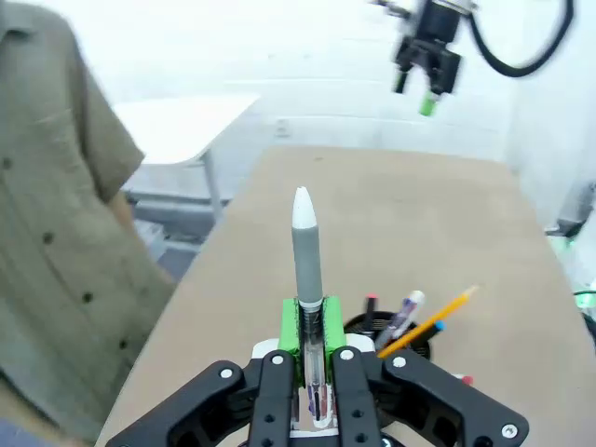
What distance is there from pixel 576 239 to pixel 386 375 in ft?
2.546

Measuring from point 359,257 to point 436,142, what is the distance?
4.298ft

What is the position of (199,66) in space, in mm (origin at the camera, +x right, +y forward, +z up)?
(-514, 1581, 848)

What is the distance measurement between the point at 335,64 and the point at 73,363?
4.968 ft

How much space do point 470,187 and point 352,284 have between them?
0.371 metres

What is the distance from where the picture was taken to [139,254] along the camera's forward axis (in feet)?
1.726

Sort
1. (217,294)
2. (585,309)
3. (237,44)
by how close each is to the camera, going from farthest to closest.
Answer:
(237,44) → (585,309) → (217,294)

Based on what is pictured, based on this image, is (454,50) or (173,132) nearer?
(173,132)

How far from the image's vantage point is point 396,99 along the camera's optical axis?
4.835 ft

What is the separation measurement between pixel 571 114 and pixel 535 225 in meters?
1.272

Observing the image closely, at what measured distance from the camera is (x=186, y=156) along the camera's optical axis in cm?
78.9

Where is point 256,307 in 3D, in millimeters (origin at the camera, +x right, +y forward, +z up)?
(-52, 419, -101)

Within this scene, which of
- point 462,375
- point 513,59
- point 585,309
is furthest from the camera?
point 513,59

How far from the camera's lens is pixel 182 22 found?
4.724ft

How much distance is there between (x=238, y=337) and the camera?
38.3cm

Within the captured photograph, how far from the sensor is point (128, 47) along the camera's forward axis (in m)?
1.570

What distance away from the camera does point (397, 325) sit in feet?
0.906

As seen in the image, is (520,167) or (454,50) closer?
(454,50)

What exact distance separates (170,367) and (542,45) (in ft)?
5.812

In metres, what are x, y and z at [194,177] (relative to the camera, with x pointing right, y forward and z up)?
(-0.667, 2.091, 0.328)

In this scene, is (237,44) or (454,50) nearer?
(454,50)

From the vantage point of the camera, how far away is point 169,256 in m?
1.727

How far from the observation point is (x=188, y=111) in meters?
1.079
